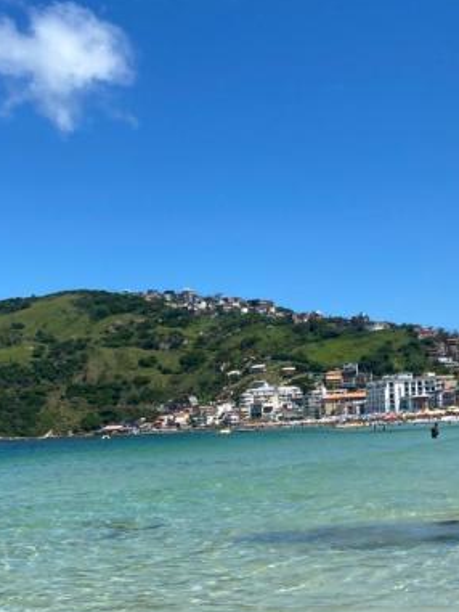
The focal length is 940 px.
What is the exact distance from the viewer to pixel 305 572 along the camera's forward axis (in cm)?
1414

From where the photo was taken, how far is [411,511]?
74.2ft

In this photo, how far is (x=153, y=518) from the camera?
25.1 metres

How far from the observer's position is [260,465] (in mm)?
53725

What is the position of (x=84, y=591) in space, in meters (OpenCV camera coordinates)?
(-2.16, 4.26, 13.71)

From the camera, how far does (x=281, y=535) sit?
62.8 ft

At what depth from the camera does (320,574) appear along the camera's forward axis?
547 inches

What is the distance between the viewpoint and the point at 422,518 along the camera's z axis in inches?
828

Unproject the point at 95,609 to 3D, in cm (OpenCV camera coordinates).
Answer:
(-178, 403, 1219)

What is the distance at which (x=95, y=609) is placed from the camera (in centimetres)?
1219

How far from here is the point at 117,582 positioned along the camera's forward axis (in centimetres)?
1445

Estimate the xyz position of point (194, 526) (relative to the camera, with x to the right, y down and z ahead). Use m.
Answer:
(-0.84, 5.35, 22.32)
